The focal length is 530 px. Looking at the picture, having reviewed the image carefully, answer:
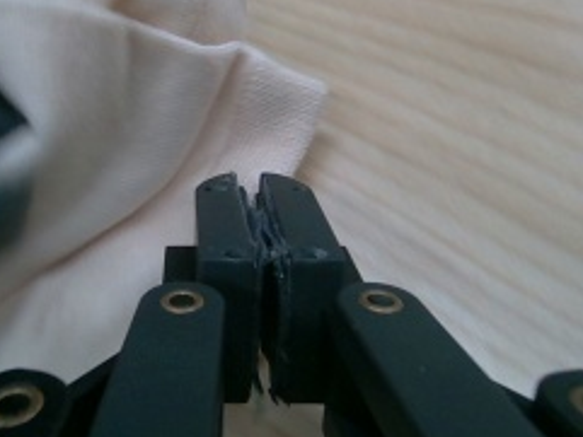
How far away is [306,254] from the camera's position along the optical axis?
74 mm

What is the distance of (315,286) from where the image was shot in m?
0.07

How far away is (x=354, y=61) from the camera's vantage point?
137 millimetres

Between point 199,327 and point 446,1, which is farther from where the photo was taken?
point 446,1

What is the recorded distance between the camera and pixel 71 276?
0.10m

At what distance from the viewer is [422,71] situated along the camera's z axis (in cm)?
13.4

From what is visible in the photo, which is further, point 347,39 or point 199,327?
point 347,39

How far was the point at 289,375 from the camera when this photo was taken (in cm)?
7.7

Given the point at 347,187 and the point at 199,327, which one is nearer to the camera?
the point at 199,327

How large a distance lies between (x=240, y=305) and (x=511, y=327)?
2.24 inches

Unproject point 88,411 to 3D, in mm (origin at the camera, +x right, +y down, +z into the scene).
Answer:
(-22, 22, 56)

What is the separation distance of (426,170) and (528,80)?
0.03 m

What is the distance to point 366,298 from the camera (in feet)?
0.24

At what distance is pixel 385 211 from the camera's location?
11.8 cm

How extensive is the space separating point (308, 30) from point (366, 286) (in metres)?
0.09

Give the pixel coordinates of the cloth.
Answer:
(117,56)

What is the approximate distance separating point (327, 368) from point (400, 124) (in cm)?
6.9

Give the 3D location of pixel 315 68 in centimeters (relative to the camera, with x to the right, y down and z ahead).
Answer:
(0.6, -3.9, 13.8)
